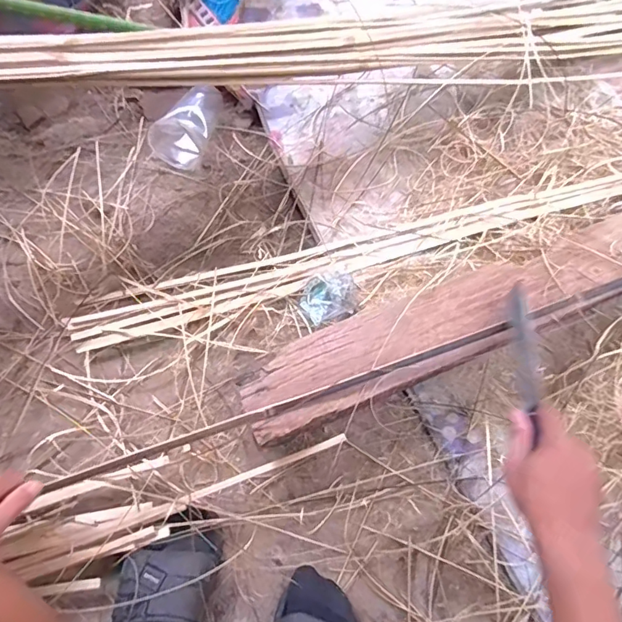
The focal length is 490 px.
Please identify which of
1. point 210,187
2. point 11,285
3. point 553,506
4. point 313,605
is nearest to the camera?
point 553,506

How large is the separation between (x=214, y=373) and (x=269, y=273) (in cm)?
17.7

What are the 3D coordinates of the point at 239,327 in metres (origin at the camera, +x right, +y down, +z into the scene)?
(-0.107, 0.025, 0.723)

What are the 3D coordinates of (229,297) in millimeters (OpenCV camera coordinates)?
(-123, -21, 736)

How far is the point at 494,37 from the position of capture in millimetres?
846

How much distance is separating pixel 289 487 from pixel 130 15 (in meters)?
0.841

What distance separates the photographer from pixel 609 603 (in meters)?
0.389

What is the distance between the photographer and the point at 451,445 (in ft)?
2.154

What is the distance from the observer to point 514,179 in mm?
865

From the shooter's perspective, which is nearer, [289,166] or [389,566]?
[389,566]

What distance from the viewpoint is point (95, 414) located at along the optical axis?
676mm

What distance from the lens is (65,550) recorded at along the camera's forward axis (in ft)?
1.900

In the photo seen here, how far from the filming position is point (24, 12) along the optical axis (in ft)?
2.398

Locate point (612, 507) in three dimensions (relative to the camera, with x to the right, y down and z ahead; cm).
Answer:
(38.4, 25.0, 61.8)

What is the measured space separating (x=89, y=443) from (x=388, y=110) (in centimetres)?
76.2

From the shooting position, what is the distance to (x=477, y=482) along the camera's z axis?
0.636 metres

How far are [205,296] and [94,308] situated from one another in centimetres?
16.6

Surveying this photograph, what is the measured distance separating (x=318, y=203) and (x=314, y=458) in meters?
0.418

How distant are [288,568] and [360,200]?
1.876ft

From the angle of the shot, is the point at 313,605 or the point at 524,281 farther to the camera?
the point at 524,281

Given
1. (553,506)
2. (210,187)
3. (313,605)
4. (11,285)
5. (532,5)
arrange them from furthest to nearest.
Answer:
(532,5) > (210,187) > (11,285) > (313,605) > (553,506)

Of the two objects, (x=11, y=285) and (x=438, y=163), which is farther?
(x=438, y=163)

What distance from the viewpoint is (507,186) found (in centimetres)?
86.1
